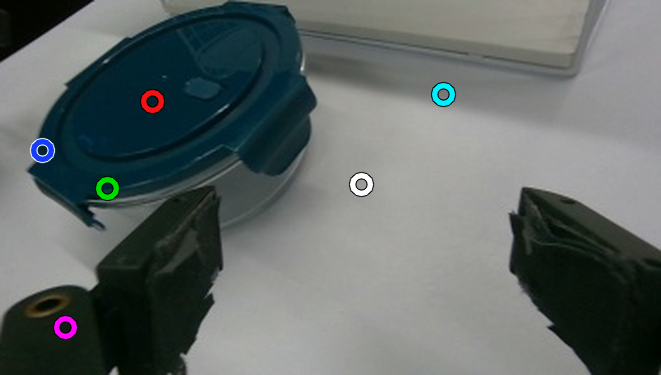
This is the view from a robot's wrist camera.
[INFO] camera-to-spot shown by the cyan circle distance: 9.8 inches.
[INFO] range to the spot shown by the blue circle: 7.9 inches.
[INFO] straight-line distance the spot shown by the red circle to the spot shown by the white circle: 4.7 inches.
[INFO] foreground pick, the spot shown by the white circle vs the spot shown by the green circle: The spot shown by the green circle.
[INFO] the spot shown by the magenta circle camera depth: 2.3 inches.
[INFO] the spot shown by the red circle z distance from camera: 7.9 inches.
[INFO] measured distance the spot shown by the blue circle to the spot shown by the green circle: 2.3 inches.
